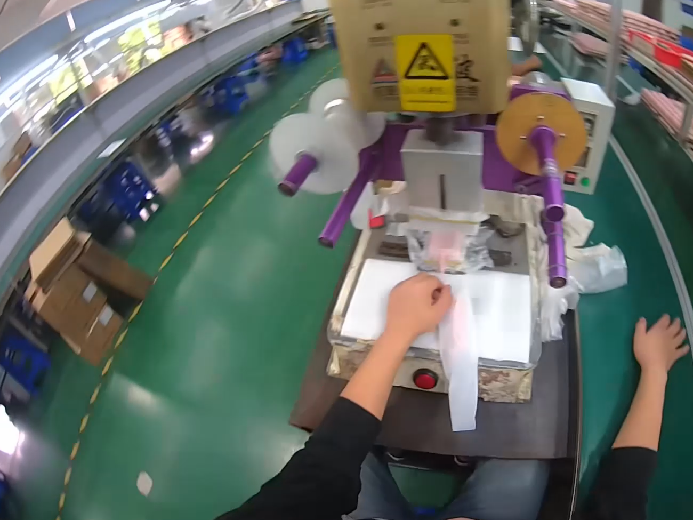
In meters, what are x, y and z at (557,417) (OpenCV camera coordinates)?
(0.380, 0.295, 0.461)

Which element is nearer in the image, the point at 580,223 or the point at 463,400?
the point at 463,400

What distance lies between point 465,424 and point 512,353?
0.14 meters

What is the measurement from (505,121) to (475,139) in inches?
2.35

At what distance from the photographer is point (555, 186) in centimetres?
32.8

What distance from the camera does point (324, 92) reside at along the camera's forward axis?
546 mm

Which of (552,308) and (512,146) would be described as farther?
(552,308)

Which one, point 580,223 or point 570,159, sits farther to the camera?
point 580,223

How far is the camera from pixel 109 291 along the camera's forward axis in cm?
169.5

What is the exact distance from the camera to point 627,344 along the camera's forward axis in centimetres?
43.5

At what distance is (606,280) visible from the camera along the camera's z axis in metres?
0.50

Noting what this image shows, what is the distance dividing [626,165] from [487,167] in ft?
2.21

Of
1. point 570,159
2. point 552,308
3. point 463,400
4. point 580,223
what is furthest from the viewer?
point 580,223

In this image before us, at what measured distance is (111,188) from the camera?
2.37 meters

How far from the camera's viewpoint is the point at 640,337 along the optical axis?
0.42 meters

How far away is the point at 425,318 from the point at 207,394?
93.96 inches

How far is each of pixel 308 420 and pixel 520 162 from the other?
591 millimetres

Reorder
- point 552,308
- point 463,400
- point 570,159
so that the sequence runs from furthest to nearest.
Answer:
point 552,308, point 463,400, point 570,159

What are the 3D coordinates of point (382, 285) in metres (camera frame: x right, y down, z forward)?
(0.069, 0.050, 0.638)

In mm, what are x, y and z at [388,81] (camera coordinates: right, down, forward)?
(39, -178, 292)

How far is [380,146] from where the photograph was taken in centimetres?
61.6

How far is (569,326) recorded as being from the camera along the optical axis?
0.56 meters

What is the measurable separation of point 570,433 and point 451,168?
52.3 cm
